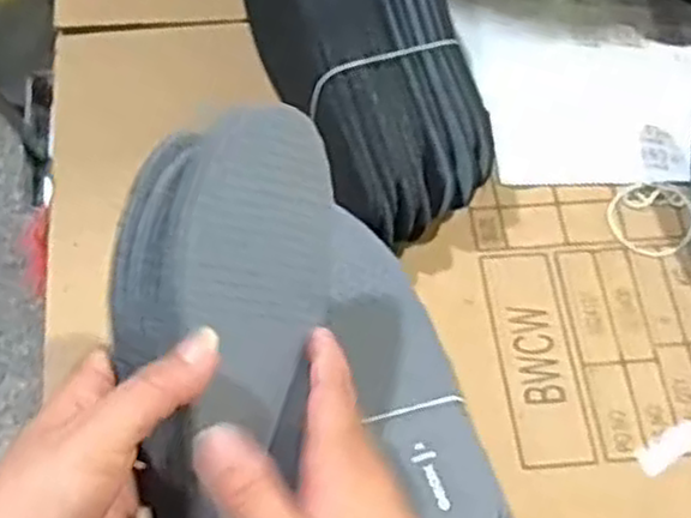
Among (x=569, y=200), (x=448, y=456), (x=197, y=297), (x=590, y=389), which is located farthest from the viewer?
(x=569, y=200)

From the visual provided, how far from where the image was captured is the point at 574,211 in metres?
0.587

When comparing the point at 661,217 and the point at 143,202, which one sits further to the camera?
the point at 661,217

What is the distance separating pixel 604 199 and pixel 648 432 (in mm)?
157

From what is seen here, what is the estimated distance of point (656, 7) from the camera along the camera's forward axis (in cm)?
67.8

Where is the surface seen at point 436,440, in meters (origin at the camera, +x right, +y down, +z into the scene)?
(0.046, 0.093, 0.449)

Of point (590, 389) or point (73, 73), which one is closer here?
point (590, 389)

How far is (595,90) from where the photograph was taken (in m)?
0.640

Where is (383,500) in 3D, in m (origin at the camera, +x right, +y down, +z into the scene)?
(0.014, 0.088, 0.316)

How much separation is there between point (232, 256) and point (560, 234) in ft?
0.916

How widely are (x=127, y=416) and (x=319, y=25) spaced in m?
0.306

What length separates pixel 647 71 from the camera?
64.7 cm

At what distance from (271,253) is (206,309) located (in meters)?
0.041

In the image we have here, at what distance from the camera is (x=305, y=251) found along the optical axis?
0.389 meters

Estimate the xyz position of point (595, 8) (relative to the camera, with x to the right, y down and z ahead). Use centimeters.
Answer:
(18.1, -18.2, 67.1)

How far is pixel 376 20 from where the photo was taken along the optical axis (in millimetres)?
548

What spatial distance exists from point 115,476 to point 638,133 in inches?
17.85

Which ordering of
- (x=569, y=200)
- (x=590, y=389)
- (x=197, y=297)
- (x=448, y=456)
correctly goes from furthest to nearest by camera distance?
(x=569, y=200), (x=590, y=389), (x=448, y=456), (x=197, y=297)

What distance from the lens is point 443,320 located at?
1.787ft

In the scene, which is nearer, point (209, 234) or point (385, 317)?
point (209, 234)

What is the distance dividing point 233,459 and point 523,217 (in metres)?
0.328

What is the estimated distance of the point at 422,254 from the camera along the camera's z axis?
564mm

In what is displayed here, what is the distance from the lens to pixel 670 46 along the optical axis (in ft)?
2.154
